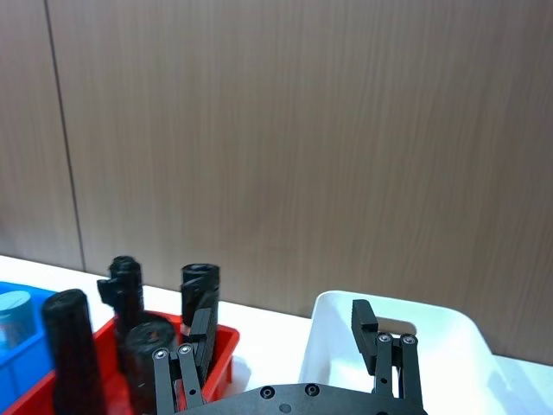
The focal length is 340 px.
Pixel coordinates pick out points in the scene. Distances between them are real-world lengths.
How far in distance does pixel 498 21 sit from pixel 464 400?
43.0 centimetres

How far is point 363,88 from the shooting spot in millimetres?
447

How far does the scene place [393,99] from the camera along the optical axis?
17.27 inches

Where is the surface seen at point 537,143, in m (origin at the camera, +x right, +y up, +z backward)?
(0.313, 0.078, -0.403)

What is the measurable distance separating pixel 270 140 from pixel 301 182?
0.08m

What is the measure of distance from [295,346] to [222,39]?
46.7 cm

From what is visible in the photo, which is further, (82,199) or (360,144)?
(82,199)

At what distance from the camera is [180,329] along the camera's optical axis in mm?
415

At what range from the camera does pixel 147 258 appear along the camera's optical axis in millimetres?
639

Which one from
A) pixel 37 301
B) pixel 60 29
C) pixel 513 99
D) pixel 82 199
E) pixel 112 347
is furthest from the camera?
pixel 82 199

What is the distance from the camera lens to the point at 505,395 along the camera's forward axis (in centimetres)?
30.6

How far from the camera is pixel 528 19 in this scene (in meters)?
0.37

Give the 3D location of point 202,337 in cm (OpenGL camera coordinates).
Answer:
(-3.1, -5.5, -14.4)

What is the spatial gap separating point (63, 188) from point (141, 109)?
0.24 m

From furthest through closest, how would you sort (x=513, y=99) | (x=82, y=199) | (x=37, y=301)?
(x=82, y=199), (x=37, y=301), (x=513, y=99)

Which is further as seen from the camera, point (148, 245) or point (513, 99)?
point (148, 245)

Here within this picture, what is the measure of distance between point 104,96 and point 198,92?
0.17 metres

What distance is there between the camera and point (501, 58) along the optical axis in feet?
1.27

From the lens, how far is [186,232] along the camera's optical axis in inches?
23.58

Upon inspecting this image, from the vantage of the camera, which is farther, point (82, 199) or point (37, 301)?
point (82, 199)

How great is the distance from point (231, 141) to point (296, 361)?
0.34m

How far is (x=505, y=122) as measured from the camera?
40.6cm

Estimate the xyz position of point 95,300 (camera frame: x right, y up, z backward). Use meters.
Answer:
(-0.321, -0.165, -0.605)
